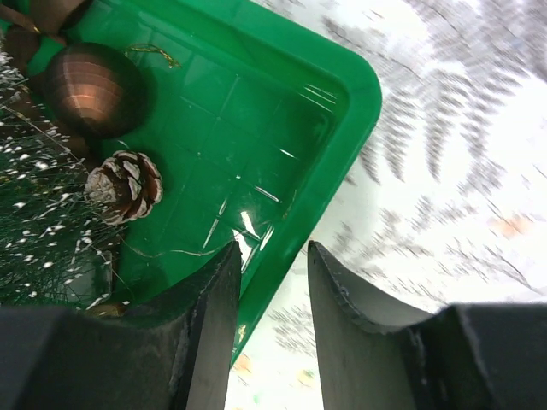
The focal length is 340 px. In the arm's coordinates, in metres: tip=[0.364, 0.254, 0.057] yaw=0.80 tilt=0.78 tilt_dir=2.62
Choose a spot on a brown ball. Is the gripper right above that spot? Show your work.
Brown ball: pixel (96, 91)
Spot straight below the gripper: (274, 250)
Offset right in the picture ≈ -0.094 m
Offset up in the picture ≈ 0.077 m
Picture right, in the arm's axes = (cos(yaw), sin(yaw)) = (cos(0.80), sin(0.80)) = (0.697, 0.717)
Picture up, in the arm's axes = (-sin(yaw), cos(yaw)) = (-0.717, 0.697)
Move = offset right · picture right + offset up · picture up = -0.094 · (0.697, 0.717) + 0.077 · (-0.717, 0.697) = (-0.121, -0.014) m
New position = tip + move = (0.364, 0.254) + (-0.121, -0.014) = (0.243, 0.240) m
Length of the move = √((-0.121)² + (-0.014)²) = 0.122 m
Lined up (within 0.02 m)? 0.122 ≥ 0.02, so no
